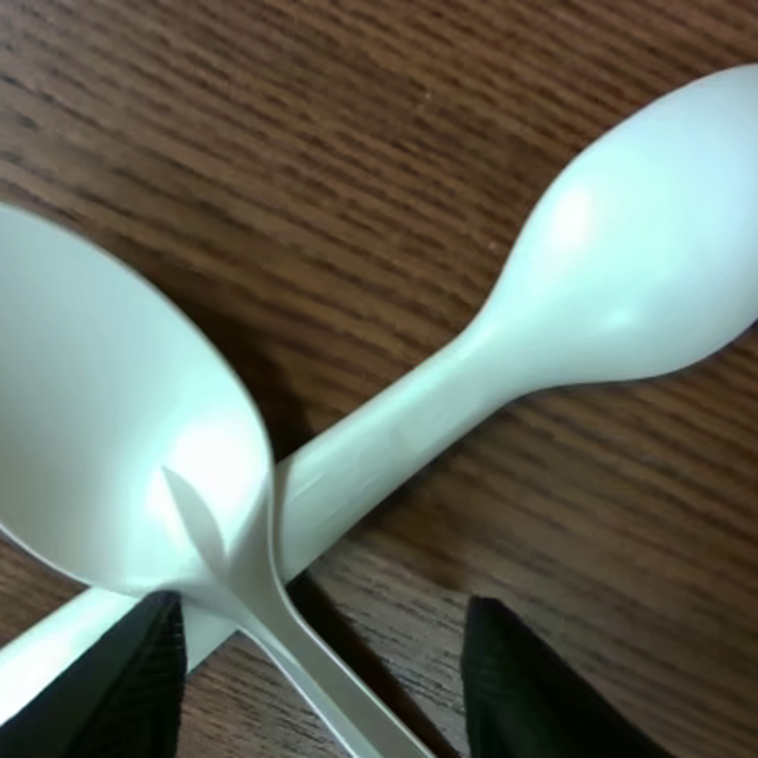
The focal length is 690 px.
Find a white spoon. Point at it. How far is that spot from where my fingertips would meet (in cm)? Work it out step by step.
Where the fingertips would meet: pixel (320, 628), depth ≈ 9.5 cm
White spoon: pixel (83, 411), depth ≈ 9.4 cm
Ahead = object depth - fingertip depth = 9.4 - 9.5 = -0.1 cm
Right of the fingertips ≈ -3.3 cm
Down from the fingertips ≈ -3.0 cm
Distance = sqrt(ahead^2 + right^2 + down^2) = sqrt((-0.1)^2 + (-3.3)^2 + (-3.0)^2) = 4.5 cm
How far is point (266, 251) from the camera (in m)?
0.10
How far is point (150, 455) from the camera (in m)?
0.10
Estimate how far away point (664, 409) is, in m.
0.10
